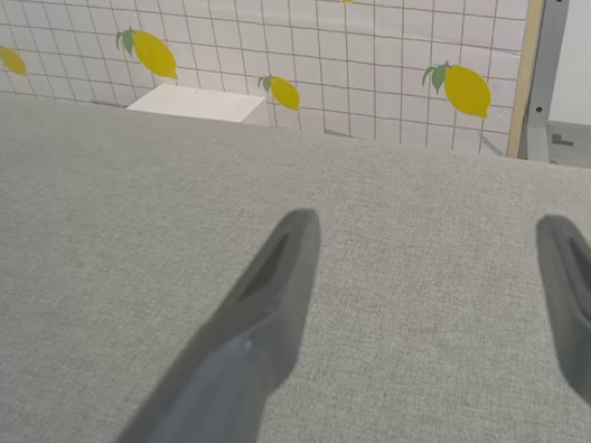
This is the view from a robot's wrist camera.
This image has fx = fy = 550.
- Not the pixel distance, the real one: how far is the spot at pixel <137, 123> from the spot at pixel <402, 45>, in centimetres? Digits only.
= 53.0
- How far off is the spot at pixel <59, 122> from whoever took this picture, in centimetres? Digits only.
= 53.3
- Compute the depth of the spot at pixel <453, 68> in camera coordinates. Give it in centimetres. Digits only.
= 88.0
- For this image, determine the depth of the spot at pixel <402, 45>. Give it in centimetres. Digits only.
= 89.1
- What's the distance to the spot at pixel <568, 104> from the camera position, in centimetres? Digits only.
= 101.7
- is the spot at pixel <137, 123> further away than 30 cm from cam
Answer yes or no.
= yes
